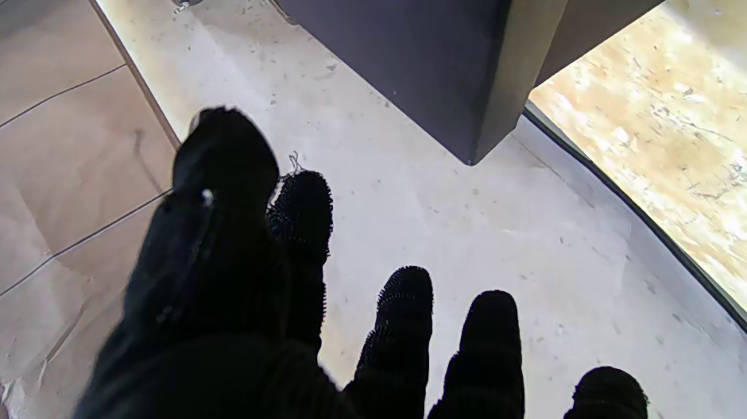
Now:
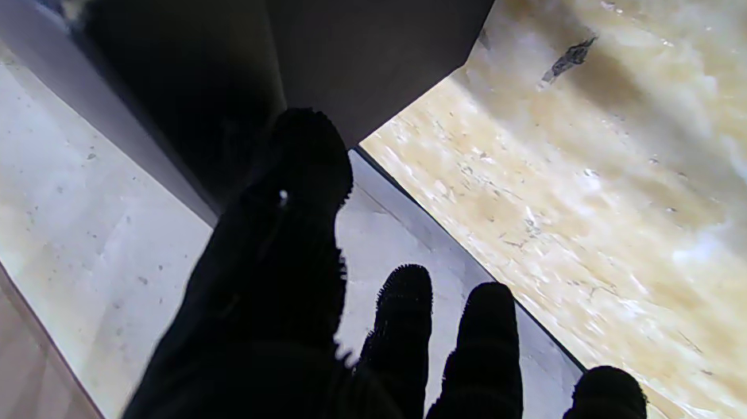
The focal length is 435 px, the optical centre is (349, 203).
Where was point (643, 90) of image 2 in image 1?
out of view
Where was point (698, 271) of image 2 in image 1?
out of view
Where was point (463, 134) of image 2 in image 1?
[666, 70]
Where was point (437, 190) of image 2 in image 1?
[615, 139]
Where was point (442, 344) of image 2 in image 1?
[601, 303]
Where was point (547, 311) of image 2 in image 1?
[737, 275]
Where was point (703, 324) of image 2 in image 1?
out of view
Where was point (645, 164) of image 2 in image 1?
out of view
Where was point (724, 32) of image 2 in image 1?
out of view
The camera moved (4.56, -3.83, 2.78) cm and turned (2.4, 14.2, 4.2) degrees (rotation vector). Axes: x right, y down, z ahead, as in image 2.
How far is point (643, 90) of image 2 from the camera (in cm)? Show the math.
Same point in image 1: out of view, so can't triangulate
Depth by eye ≈ 17.5 cm
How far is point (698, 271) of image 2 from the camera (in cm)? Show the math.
Same point in image 1: out of view, so can't triangulate
Depth by eye ≈ 21.1 cm
